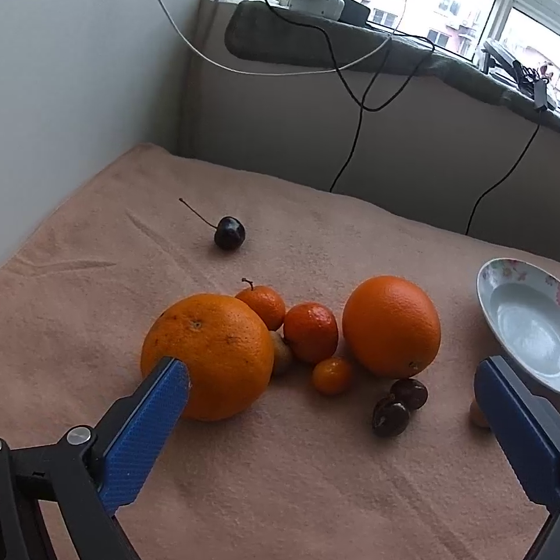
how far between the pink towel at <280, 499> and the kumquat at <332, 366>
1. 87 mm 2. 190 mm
1
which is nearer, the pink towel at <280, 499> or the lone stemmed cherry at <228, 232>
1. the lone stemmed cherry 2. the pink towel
2
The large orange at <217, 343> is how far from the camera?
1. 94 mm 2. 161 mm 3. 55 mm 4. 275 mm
2
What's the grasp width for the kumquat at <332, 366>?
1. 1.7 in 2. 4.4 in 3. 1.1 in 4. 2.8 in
3
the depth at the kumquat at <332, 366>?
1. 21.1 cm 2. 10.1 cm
1
